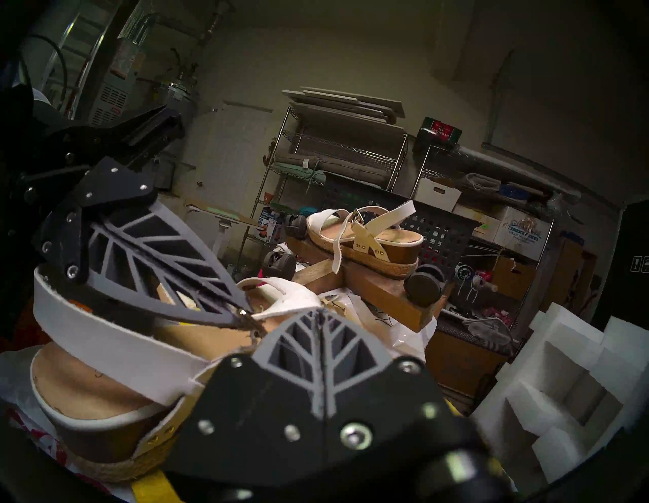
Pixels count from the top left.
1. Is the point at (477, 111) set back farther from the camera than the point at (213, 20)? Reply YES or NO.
NO
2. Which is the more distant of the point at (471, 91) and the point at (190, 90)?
the point at (190, 90)
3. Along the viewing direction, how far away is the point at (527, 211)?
5.9 feet
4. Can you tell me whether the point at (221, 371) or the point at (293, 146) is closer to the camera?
the point at (221, 371)
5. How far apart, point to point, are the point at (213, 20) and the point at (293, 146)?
7.1 feet
